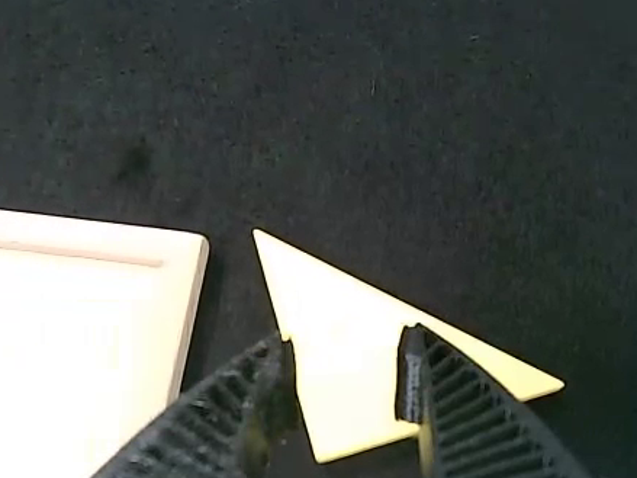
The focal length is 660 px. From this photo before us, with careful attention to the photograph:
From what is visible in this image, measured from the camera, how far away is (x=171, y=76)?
228 millimetres

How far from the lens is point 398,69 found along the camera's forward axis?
8.89 inches

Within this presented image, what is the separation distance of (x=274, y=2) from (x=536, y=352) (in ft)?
0.493

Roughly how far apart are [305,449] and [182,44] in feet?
0.471

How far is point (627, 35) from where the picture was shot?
228 millimetres

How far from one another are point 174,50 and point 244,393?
15.4cm

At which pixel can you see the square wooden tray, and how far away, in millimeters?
[185, 305], 189 millimeters

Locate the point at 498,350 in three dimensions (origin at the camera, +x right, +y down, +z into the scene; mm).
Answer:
(51, 32, 183)

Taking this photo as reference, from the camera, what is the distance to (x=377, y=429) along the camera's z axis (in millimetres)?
173

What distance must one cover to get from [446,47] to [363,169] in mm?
56

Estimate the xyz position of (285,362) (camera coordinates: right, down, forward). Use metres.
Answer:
(-0.006, 0.024, 0.127)

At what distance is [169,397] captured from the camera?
180 mm

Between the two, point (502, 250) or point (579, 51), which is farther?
point (579, 51)

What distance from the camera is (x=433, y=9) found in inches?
9.29

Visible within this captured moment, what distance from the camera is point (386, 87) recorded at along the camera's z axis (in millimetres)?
223

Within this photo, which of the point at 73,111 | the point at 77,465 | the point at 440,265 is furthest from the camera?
the point at 73,111

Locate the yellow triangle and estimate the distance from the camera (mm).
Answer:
[351,342], 177 mm

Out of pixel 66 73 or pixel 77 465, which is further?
pixel 66 73

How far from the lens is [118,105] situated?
0.224 metres
